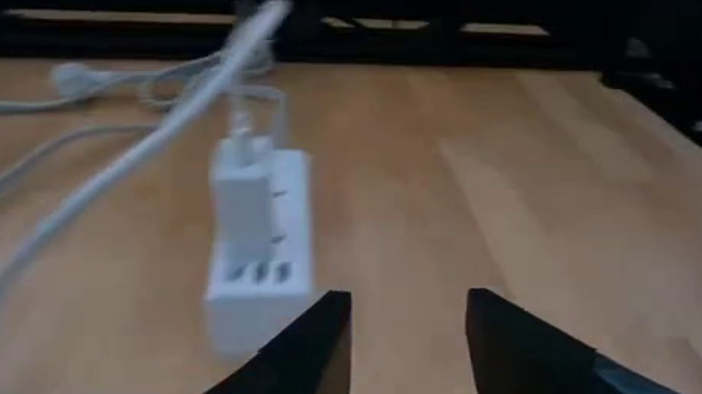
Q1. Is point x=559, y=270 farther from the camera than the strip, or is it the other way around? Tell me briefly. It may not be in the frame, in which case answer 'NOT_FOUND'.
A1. point x=559, y=270

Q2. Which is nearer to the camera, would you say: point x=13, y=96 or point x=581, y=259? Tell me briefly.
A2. Point x=581, y=259 is nearer.

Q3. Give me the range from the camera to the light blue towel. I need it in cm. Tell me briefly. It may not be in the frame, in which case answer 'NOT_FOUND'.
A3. NOT_FOUND

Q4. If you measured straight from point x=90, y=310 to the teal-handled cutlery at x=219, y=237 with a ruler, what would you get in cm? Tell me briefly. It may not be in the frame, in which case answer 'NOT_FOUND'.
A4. NOT_FOUND

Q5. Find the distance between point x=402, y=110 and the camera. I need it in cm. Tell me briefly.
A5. The camera is 49.6 cm from point x=402, y=110.

